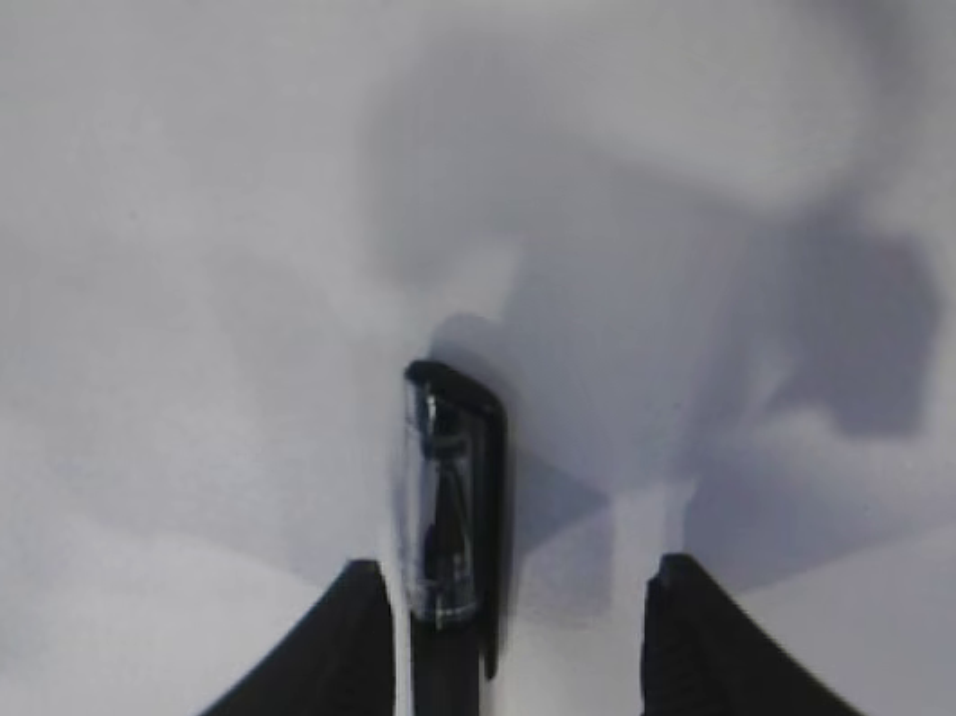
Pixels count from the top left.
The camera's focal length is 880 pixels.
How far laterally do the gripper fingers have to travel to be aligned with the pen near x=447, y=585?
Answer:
9 mm to the left to line up with the pen near x=447, y=585.
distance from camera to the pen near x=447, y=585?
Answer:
Approximately 123 mm.
